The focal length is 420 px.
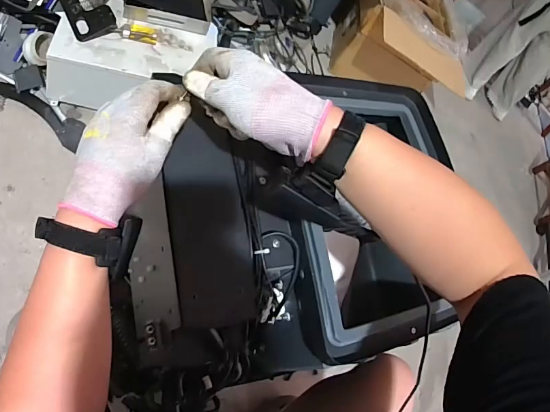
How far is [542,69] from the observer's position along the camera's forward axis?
5.767ft

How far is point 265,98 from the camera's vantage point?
335 mm

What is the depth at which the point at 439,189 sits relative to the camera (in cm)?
33.8

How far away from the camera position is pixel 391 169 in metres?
0.34

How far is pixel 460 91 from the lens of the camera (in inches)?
47.98

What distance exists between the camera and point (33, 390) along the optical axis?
0.28 m

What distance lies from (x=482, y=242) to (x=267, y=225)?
9.48 inches

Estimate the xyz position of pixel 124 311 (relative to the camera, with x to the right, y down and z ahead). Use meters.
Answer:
(-0.253, 0.191, 0.686)

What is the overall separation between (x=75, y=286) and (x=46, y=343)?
0.06 metres

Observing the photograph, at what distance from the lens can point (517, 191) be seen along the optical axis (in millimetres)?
1776

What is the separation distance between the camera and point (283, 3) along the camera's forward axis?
138.2 centimetres

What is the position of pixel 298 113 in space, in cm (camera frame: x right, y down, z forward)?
(2.1, -7.5, 33.8)

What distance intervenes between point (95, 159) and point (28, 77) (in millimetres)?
841

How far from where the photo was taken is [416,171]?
13.44 inches

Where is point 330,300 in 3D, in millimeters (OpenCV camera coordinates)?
(69, 110, 483)

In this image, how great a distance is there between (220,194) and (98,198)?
145mm
